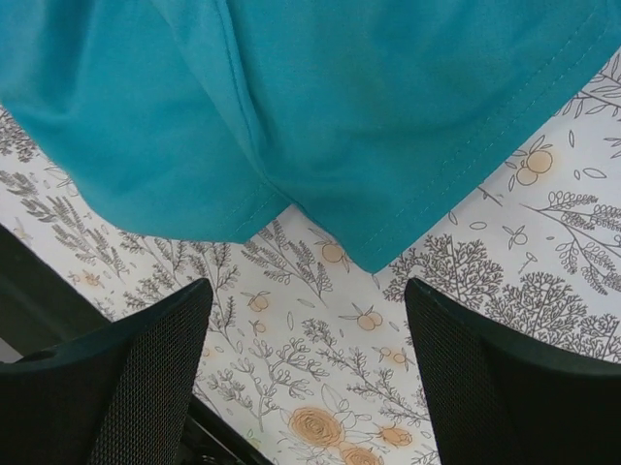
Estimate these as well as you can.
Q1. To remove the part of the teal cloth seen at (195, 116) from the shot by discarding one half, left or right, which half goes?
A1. Left

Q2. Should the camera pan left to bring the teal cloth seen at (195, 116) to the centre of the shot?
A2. Yes

